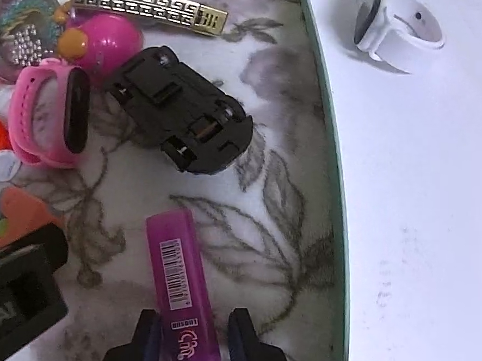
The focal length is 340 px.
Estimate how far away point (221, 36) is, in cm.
16.3
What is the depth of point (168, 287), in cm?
12.3
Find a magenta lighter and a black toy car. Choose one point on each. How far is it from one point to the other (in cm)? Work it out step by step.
Magenta lighter: at (187, 311), depth ~ 11.9 cm
Black toy car: at (181, 110), depth ~ 12.7 cm
Gap in the image plane ~ 7.7 cm
Depth gap = 12.7 - 11.9 = 0.8 cm
Total distance = sqrt(gap in the image plane**2 + depth gap**2) = sqrt(7.7**2 + 0.8**2) = 7.7 cm
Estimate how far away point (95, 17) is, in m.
0.14
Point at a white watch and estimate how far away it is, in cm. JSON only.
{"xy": [399, 28], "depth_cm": 10.6}
